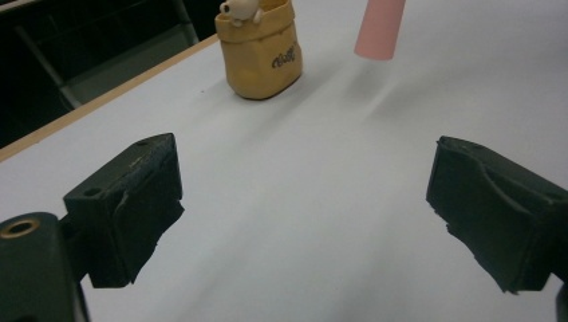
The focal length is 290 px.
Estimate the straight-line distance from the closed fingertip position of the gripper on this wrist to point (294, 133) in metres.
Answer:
0.14

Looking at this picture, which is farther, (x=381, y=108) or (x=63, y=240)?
(x=381, y=108)

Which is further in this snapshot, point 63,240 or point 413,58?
point 413,58

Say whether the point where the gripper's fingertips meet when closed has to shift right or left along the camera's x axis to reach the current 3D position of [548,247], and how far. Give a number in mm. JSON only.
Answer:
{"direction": "right", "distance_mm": 49}

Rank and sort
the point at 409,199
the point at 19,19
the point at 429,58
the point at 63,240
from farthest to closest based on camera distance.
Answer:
the point at 19,19, the point at 429,58, the point at 409,199, the point at 63,240

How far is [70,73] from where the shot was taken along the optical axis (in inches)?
54.46

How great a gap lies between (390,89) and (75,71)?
5.321 feet

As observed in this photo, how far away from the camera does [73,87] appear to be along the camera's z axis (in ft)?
4.60

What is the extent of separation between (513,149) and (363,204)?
0.11m

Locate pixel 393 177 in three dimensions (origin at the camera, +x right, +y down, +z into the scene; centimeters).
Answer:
(7.1, 1.1, 18.9)

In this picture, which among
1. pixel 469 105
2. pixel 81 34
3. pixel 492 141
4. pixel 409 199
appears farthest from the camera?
pixel 81 34

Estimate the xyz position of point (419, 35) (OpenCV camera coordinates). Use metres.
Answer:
(0.160, -0.148, 0.340)

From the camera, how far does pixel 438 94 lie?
0.25 metres

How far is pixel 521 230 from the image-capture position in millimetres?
66

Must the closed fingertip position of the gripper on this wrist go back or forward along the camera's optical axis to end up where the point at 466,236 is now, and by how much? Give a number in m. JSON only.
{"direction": "back", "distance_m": 0.028}

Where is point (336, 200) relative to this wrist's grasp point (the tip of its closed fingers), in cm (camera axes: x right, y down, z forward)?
(2.4, 2.3, 7.4)

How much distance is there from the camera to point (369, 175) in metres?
0.20

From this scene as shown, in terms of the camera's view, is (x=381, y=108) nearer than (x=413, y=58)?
Yes

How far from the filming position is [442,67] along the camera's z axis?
0.28 meters

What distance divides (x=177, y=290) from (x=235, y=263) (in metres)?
0.03

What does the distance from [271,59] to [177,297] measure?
8.33 inches

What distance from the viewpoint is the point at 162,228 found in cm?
8.7

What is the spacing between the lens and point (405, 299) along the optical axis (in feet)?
0.44

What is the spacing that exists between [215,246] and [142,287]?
0.05 meters

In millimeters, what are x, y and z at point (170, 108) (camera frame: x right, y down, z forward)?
(-130, -61, 332)

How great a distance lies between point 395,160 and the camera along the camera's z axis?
0.20 m

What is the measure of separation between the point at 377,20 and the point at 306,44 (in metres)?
0.18
